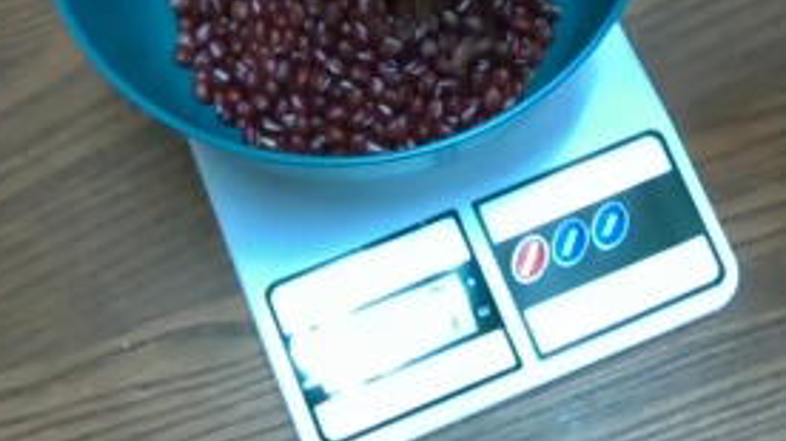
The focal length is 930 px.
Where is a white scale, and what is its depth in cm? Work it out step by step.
Location: (457, 277)
Endpoints: (253, 313), (681, 147)
Size in the image = √((681 − 253)² + (313 − 147)²) = 459 px
True size ≈ 15.1 cm
Depth = focal length × true size / size in the image = 930 × 15.1 / 459 = 30.6 cm
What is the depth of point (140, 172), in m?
0.336
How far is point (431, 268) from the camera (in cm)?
30.1
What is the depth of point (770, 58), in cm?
33.9
